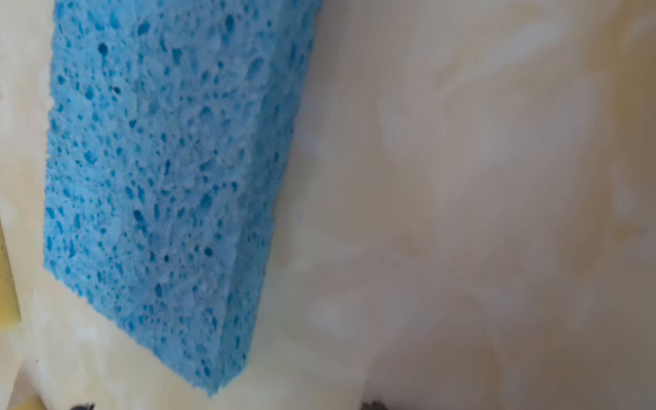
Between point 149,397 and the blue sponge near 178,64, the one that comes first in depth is the blue sponge near 178,64.
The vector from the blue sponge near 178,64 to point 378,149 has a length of 4.6cm.
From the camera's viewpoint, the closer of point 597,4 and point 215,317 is point 597,4.
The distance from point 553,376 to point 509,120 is 4.2cm.
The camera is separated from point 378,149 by 9.2cm.
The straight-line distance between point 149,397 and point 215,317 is 6.2cm.
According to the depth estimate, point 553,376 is 8.7cm from the camera.
